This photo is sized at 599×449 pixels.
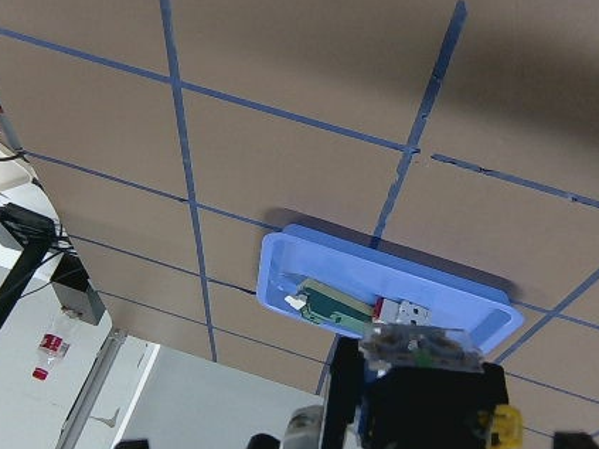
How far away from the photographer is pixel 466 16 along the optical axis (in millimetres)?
474

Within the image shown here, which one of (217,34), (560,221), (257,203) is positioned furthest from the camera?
(257,203)

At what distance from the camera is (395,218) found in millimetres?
737

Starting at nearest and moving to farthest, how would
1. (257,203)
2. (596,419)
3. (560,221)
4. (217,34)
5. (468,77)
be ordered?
(468,77), (217,34), (560,221), (257,203), (596,419)

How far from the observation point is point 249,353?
1338 millimetres

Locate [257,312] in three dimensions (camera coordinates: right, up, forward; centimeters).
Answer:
(-7.3, -15.0, 112.8)

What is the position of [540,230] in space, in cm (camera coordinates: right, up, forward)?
(24.6, -0.6, 67.5)

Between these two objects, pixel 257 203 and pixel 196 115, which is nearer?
pixel 196 115

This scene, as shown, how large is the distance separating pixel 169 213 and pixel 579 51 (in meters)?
0.578

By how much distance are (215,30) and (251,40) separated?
1.26 inches

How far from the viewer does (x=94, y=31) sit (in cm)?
61.1

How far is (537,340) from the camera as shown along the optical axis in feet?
2.946

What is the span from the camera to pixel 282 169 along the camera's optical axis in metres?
0.719

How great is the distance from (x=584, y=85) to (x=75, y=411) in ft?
4.318

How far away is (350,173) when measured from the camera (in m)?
0.689

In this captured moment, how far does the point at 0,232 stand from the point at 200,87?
889 millimetres

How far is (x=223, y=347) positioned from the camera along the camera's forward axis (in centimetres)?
135.7

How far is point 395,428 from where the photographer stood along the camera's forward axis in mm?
216

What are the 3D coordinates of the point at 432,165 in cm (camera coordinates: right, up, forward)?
(12.8, 5.7, 63.4)

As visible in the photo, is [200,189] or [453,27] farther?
[200,189]

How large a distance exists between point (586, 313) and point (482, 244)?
17.7 centimetres

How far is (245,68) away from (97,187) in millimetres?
383
